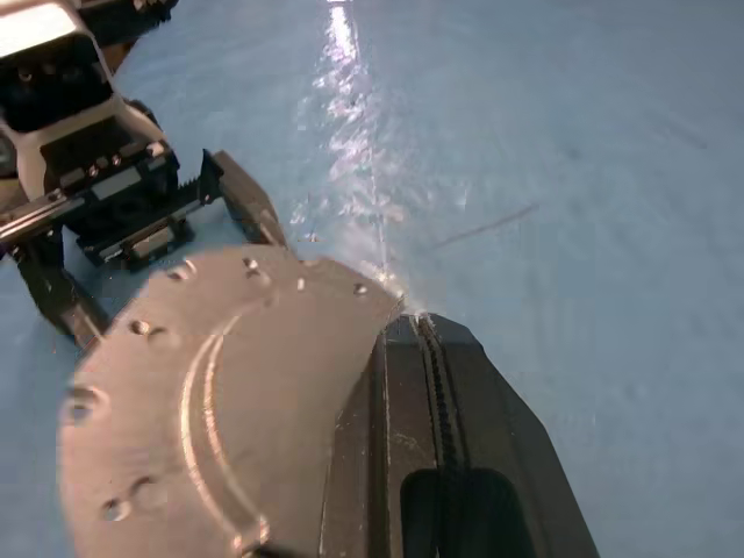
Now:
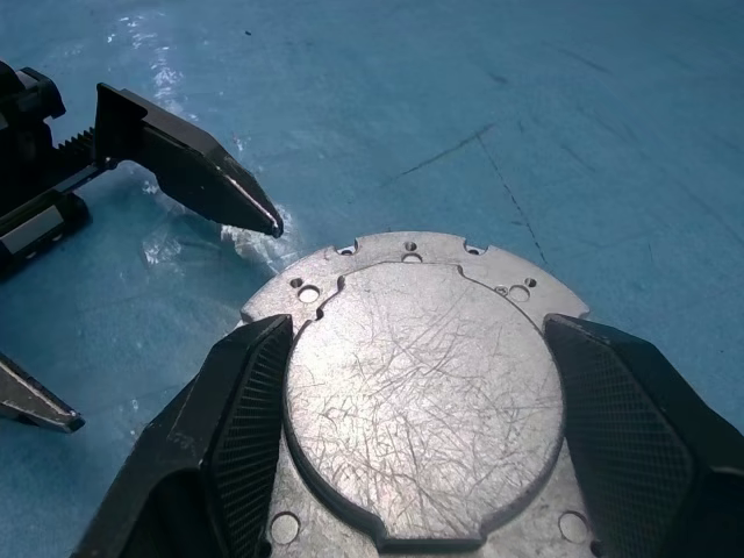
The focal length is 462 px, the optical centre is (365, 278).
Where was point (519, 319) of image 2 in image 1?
hidden
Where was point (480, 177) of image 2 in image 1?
[508, 256]
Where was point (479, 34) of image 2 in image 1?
[572, 106]
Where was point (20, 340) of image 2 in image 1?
hidden
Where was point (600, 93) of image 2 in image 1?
[688, 177]
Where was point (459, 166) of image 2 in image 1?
[491, 243]
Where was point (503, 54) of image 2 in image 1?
[590, 128]
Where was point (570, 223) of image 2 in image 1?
[583, 316]
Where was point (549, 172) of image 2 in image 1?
[584, 259]
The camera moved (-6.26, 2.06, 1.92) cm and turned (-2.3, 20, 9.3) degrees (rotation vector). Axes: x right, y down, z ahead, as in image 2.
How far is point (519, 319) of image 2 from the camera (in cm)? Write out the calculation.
Same point in image 1: hidden, so can't triangulate
Depth ≈ 10.3 cm
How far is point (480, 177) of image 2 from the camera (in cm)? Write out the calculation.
Same point in image 1: (508, 256)
Lens distortion: small
Corrected for the turn = (508, 256) rotated by (2.3, -20, -9.3) degrees = (337, 229)
Parallax in x = 337 - 480 = -143 px
Pixels from centre = 337 - 365 = -28 px
Depth = (focal length * move right - pixels from centre * move ahead) / parallax = (462 * (-6.26) - (-28) * 1.92) / (-143) = (-2892.12 - (-53.76)) / (-143) = -2838.36 / (-143) = 19.8 cm
